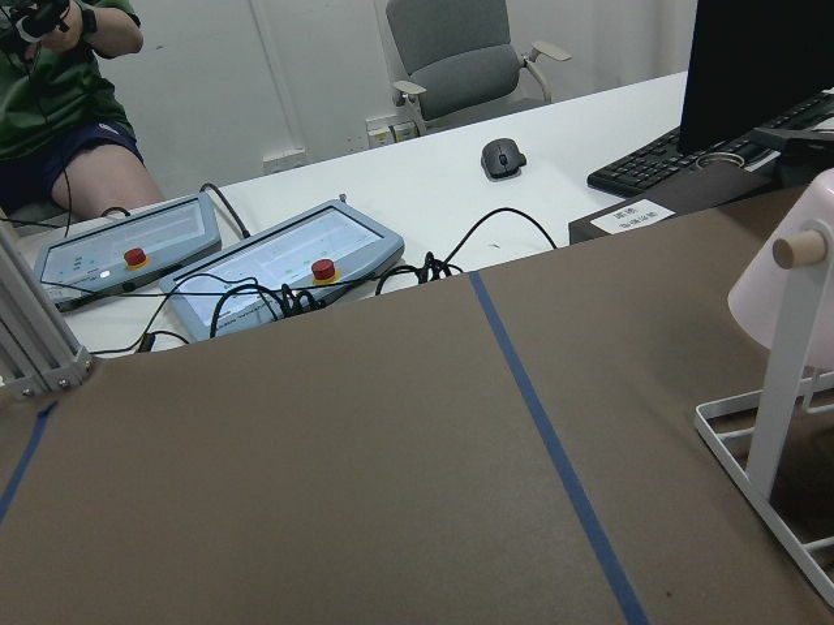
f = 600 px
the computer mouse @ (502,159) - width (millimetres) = 62
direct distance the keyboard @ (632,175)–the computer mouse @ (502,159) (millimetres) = 212
